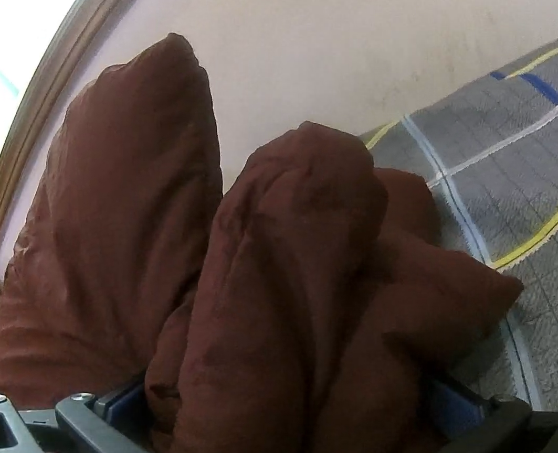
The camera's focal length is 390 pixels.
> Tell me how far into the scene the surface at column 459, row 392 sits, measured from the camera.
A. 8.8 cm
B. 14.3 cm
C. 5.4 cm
A
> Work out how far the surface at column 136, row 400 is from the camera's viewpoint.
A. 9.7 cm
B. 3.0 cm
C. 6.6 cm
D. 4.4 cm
A
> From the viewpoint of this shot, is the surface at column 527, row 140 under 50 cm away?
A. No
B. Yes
B
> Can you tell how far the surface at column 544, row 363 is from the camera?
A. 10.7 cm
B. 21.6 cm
A
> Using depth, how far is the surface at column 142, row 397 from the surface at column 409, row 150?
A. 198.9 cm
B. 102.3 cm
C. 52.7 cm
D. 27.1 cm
D
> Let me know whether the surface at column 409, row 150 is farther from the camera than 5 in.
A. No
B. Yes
B
